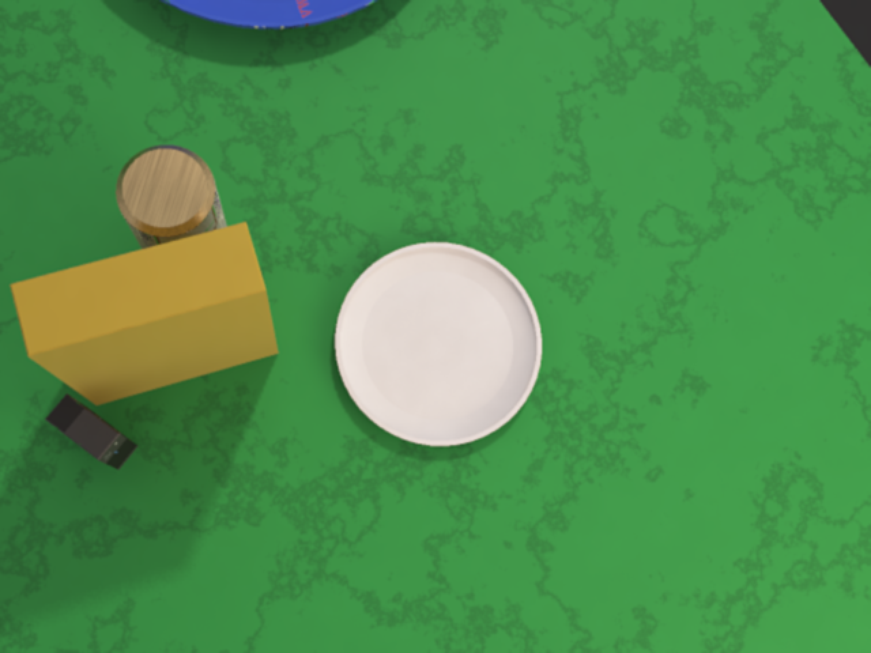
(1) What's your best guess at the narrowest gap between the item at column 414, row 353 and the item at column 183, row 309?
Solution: 3.7 cm
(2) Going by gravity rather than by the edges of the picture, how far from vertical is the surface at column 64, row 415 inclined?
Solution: 90 deg
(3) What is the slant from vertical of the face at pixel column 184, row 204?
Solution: 90 deg
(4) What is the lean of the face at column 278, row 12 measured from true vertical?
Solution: 67 deg
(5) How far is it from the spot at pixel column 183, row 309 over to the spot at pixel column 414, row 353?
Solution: 20.9 cm
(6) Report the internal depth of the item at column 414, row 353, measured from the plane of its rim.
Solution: 0.8 cm
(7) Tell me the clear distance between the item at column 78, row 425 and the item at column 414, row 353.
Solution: 13.5 cm
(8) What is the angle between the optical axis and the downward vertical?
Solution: 14 deg
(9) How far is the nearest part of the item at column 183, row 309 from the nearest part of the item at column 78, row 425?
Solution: 0.4 cm
